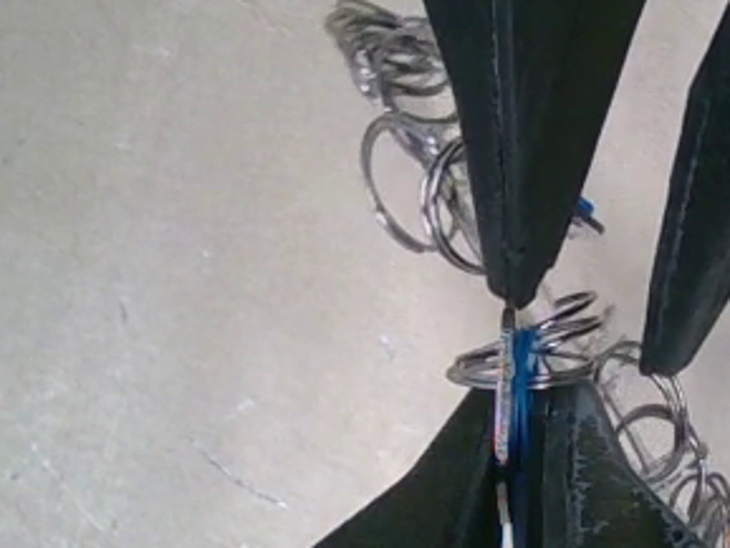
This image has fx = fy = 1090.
* **more distant of the surface at [213, 137] / the surface at [501, 220]:** the surface at [213, 137]
* **more distant of the surface at [405, 506] / the surface at [84, 170]:** the surface at [84, 170]
* **more distant of the surface at [306, 541] / the surface at [610, 468]:** the surface at [306, 541]
* **the surface at [155, 306] camera range:** 33.7 cm
* **3D dist the surface at [610, 468] to the surface at [213, 137]:** 24.0 cm
* **est. distance the surface at [84, 170] to the surface at [306, 541]:** 12.7 cm
* **dist the surface at [405, 506] to the surface at [501, 220]:** 5.0 cm
